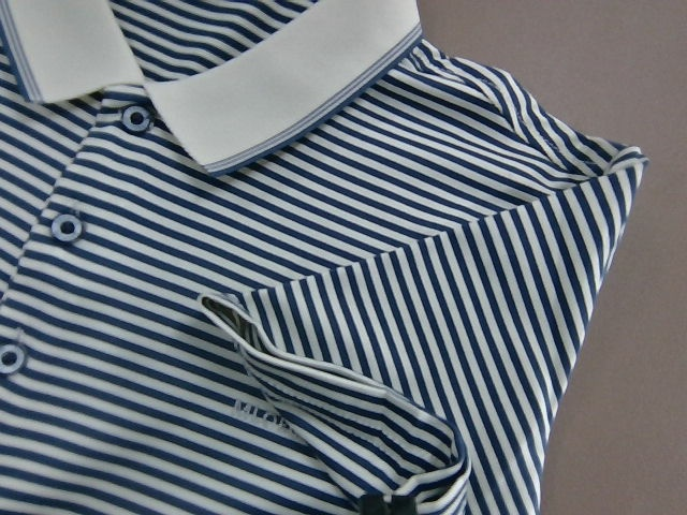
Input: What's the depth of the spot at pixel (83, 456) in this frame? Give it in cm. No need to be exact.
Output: 17
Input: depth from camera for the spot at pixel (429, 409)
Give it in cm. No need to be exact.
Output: 18
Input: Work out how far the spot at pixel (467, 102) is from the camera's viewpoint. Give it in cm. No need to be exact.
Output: 21
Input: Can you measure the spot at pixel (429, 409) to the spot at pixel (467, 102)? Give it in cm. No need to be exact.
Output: 13
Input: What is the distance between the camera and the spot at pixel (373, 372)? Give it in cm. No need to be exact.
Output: 18
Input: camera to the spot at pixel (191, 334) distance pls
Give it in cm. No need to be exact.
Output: 18
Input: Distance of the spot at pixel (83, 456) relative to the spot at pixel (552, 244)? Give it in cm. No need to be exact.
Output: 18
